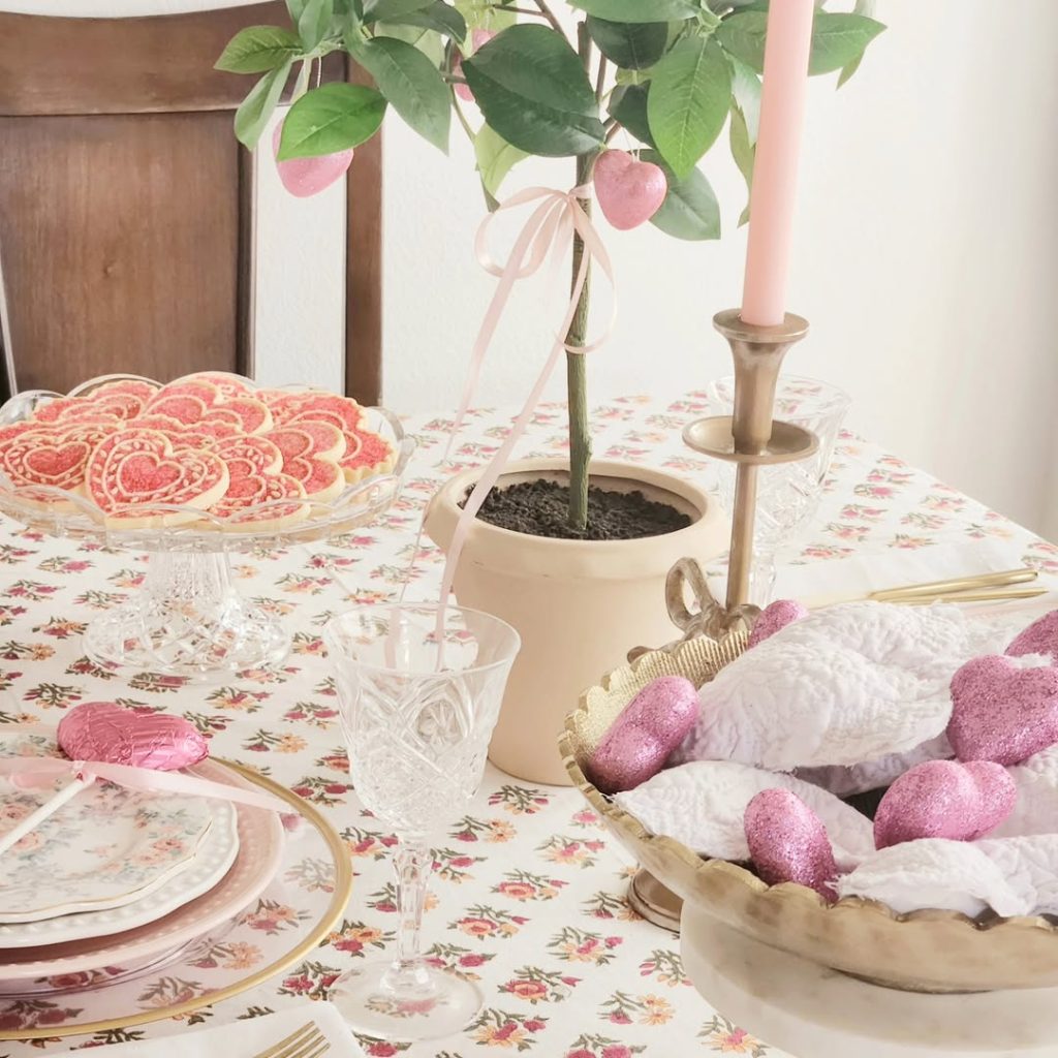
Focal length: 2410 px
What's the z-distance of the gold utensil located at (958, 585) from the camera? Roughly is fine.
130cm or so.
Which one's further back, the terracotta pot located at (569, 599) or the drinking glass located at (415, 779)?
That would be the terracotta pot.
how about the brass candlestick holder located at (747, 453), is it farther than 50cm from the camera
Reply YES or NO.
YES
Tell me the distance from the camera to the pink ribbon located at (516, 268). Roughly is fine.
96cm.
